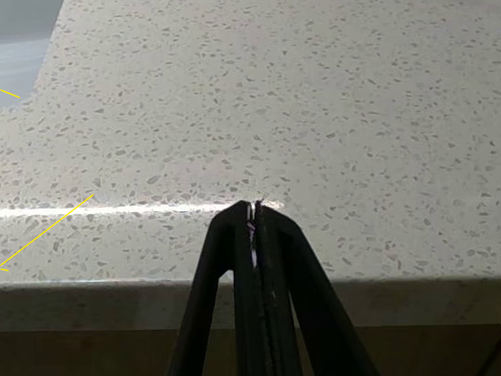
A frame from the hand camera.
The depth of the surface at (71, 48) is 29.8 centimeters.
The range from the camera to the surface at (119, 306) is 19.6 centimeters.
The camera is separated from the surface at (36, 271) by 19.5 centimeters.
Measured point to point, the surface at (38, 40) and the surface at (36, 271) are 37.0 centimeters apart.
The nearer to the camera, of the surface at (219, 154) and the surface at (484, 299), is the surface at (484, 299).
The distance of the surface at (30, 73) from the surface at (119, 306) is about 35.8 centimeters.
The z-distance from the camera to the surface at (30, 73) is 49.3 centimeters.
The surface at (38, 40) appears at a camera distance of 51.1 centimeters.
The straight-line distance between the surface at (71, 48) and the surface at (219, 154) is 11.6 centimeters.
